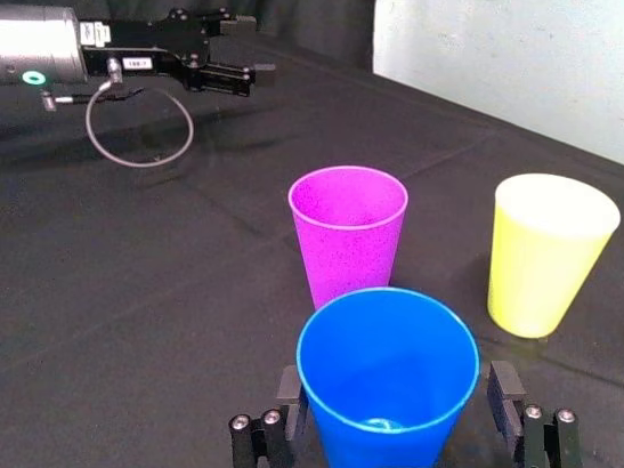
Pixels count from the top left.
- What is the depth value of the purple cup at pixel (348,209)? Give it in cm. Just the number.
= 27.5
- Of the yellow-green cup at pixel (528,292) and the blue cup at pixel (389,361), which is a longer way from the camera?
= yellow-green cup
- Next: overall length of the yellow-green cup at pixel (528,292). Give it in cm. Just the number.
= 9.3
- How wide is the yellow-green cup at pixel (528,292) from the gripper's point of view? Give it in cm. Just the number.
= 5.4
